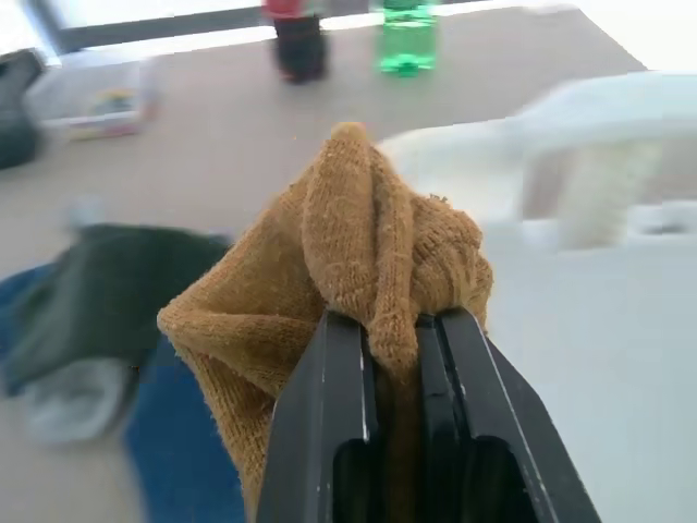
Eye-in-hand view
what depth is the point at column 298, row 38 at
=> around 17.3 inches
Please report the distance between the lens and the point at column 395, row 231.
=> around 3.3 inches
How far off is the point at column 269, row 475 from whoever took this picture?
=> around 2.2 inches
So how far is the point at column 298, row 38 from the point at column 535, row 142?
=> around 12.9 inches
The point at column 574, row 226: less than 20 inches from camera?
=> yes
